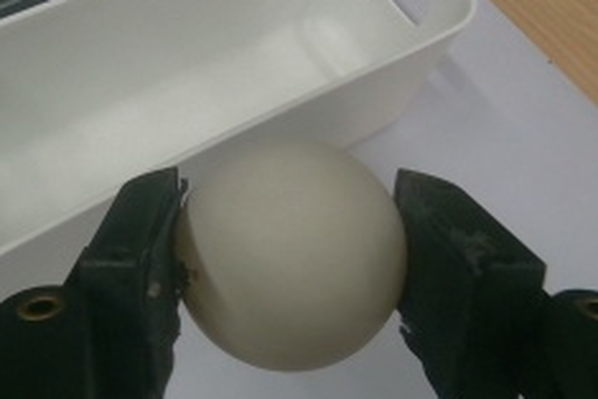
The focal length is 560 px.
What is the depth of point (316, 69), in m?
0.336
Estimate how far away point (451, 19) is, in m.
0.253
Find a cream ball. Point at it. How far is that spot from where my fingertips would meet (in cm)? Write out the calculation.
Where the fingertips would meet: pixel (274, 217), depth ≈ 11.2 cm
Cream ball: pixel (291, 255), depth ≈ 8.1 cm
Ahead = object depth − fingertip depth = 8.1 − 11.2 = -3.1 cm
Right of the fingertips ≈ 0.0 cm
Down from the fingertips ≈ 0.4 cm
Straight-line distance = √(ahead² + right² + down²) = √((-3.1)² + 0.0² + 0.4²) = 3.1 cm
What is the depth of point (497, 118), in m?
0.328
